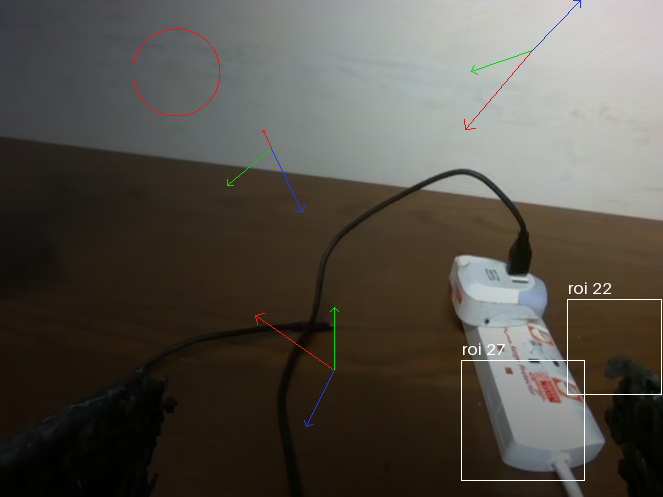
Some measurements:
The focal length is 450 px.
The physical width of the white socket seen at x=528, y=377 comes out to 6 centimetres.
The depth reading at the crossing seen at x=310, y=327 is 35 centimetres.
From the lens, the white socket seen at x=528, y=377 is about 30 centimetres away.
